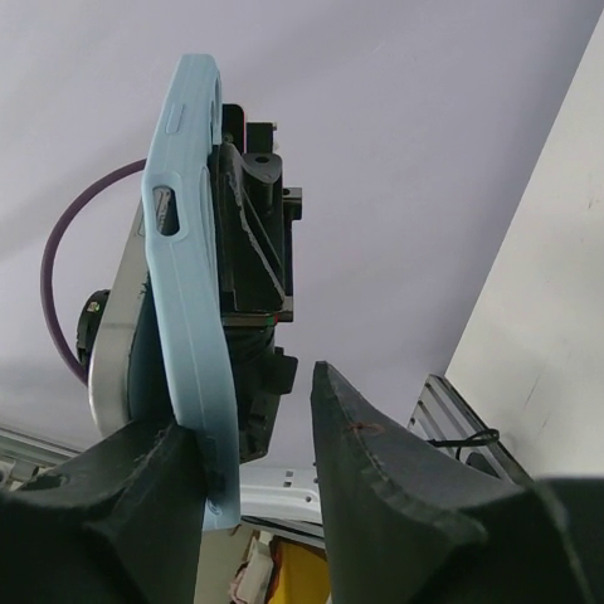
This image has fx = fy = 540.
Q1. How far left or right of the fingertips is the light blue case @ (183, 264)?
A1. Left by 16 millimeters.

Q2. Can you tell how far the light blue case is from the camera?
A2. Approximately 106 millimeters.

